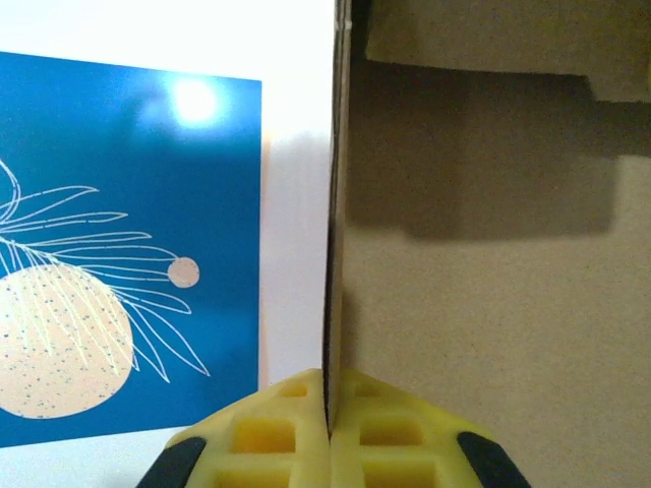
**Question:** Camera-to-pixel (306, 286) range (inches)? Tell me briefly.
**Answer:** The distance between the lens and pixel (306, 286) is 20.0 inches.

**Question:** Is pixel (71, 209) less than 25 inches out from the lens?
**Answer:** Yes.

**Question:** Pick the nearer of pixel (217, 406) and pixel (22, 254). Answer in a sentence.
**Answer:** In the depth comparison of pixel (217, 406) and pixel (22, 254), the closer one is pixel (22, 254).

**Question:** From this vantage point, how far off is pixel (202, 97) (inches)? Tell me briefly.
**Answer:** The image puts pixel (202, 97) at a depth of 17.9 inches.

